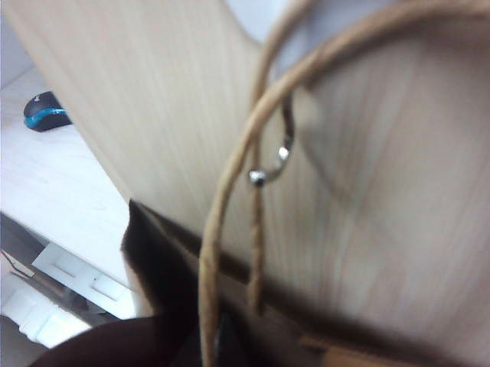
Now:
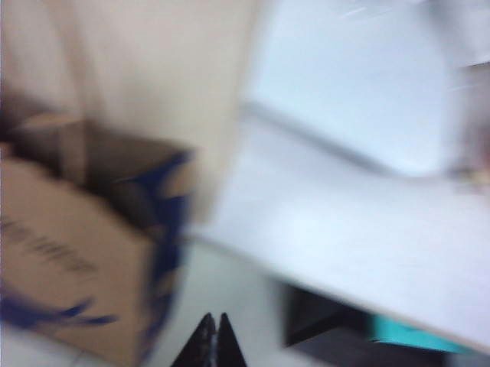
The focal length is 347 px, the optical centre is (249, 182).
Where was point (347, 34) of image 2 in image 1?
out of view
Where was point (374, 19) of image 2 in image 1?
out of view
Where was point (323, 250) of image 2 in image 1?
out of view
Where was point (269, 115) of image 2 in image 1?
out of view
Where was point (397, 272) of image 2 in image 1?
out of view
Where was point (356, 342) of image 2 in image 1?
out of view
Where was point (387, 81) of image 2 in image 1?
out of view
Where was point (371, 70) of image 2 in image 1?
out of view
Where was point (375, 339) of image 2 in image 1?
out of view
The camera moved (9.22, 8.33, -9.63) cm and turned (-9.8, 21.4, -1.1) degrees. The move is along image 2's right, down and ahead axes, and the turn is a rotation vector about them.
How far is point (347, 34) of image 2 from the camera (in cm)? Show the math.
Match in image 1: out of view, so can't triangulate
Depth: about 46.1 cm
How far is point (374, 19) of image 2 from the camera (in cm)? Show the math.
Match in image 1: out of view, so can't triangulate
Depth: about 48.5 cm
